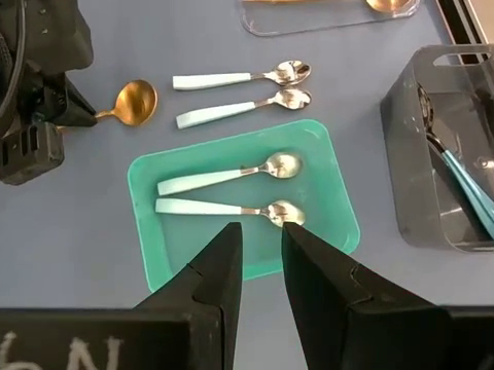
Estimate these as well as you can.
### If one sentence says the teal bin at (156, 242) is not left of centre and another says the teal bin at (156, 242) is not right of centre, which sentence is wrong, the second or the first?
the first

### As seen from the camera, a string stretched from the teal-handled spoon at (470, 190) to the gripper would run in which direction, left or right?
left

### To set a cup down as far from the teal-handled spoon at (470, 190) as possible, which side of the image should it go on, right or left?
left

